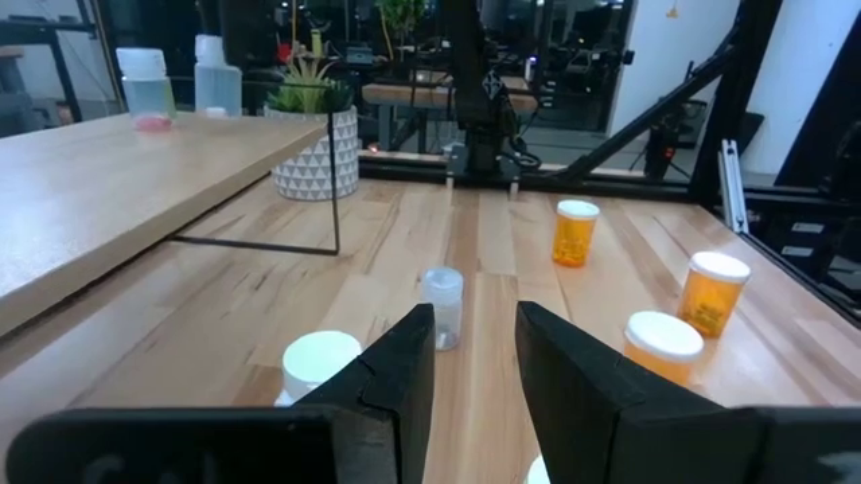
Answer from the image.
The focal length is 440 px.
What forward distance along the tool axis separates the fingertips from the white cap seen at <659, 334>? (Unit: inches) Number only.
5.6
How far does the TCP still need to travel forward to reach the level of the white bottle seen at <217, 75>? (Unit: inches) Number only.
10.8
If the end effector should aim straight at the white cap seen at <659, 334>, what in-plane move is needed? (Unit: inches)
right 5.2 and down 3.5
Please say if the white bottle seen at <217, 75> is on the left or right of the tool.
left
Tell me whether the white bottle seen at <217, 75> is above or below the gripper axis in the wrist view, and how far. (Unit: inches)
up 2.6
